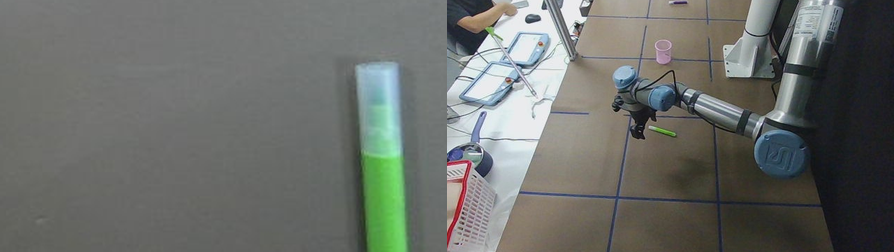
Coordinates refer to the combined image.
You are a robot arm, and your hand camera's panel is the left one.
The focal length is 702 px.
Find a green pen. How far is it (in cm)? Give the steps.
Pixel: (385, 235)
Endpoints: (363, 222), (406, 220)
Size in pixels = sqrt((406 - 363)**2 + (222 - 220)**2) = 43 px
Real size ~ 1.7 cm
Depth = focal length * real size / size in pixels = 702 * 1.7 / 43 = 27.8 cm
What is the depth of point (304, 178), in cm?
29.0
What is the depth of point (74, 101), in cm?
27.8
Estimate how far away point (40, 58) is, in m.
0.274
